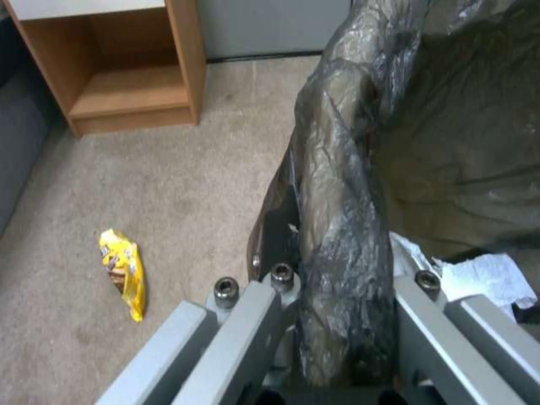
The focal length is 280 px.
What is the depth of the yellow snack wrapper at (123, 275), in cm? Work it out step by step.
Physical span ≈ 7.6 cm
Opposite edges: (110, 279), (143, 270)
Apparent span = √((143 - 110)² + (279 - 270)²) = 34 px
Distance from the camera = focal length · physical span / apparent span = 280 · 7.6 / 34 = 62.6 cm
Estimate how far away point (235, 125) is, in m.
0.88
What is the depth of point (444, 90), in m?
0.18
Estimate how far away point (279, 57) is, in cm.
109.0
